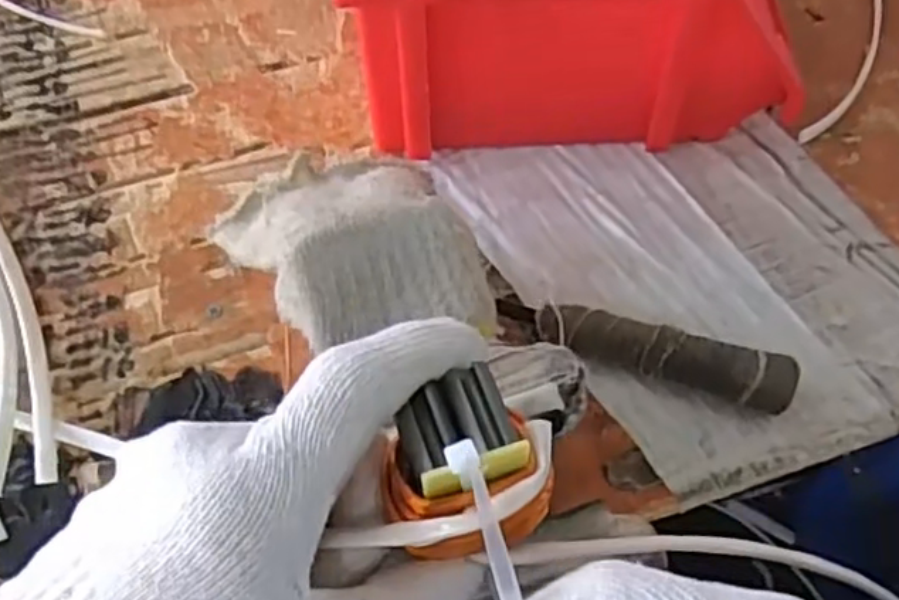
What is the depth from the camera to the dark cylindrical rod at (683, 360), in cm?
45.2
